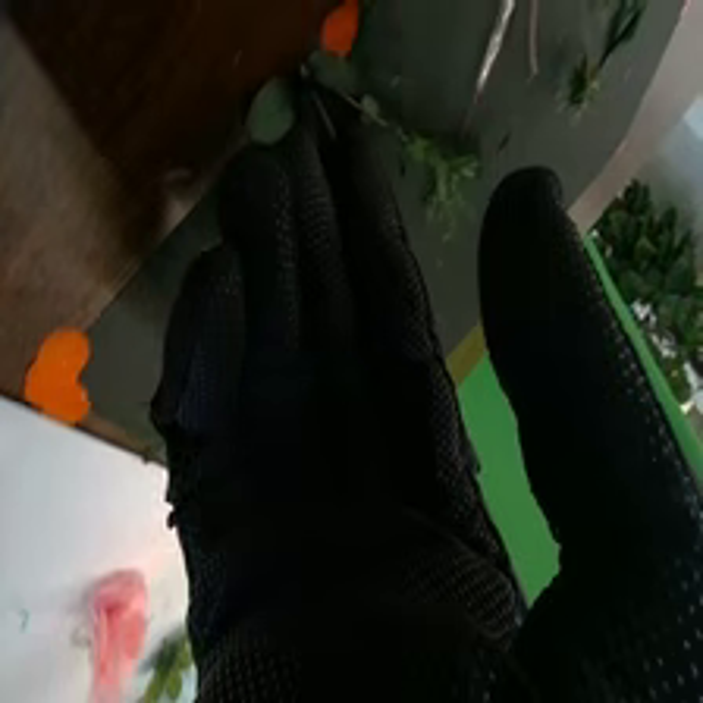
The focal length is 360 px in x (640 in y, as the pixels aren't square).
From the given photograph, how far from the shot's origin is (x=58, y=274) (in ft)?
0.32

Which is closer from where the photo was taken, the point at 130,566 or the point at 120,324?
the point at 120,324

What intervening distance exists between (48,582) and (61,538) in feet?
0.07

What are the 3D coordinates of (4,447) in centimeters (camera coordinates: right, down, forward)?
(-11.4, 1.8, 11.5)

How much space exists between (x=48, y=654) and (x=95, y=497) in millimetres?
88

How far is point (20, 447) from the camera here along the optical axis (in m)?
0.12

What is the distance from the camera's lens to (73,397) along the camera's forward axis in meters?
0.12

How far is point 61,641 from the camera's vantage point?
19.2 cm

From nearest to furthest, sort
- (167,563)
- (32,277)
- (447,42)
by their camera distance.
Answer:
(32,277) → (447,42) → (167,563)

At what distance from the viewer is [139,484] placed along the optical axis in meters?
0.17

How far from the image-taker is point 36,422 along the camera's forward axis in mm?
117

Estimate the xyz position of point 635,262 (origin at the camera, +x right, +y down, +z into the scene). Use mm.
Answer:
(2206, -385, 2762)

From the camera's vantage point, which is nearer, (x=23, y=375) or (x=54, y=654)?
(x=23, y=375)

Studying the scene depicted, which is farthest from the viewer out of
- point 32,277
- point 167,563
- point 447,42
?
point 167,563

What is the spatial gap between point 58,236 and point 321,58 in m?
0.08

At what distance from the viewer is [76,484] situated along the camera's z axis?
0.14 m

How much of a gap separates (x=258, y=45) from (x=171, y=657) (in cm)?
30.6

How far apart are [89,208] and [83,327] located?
2.8cm

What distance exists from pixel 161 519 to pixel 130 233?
0.12 metres

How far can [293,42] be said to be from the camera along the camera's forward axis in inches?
4.18

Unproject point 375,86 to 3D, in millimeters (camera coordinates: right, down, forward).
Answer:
(8, -56, 134)

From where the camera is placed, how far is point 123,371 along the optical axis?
129 millimetres

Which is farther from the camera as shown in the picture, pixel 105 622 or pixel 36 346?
pixel 105 622
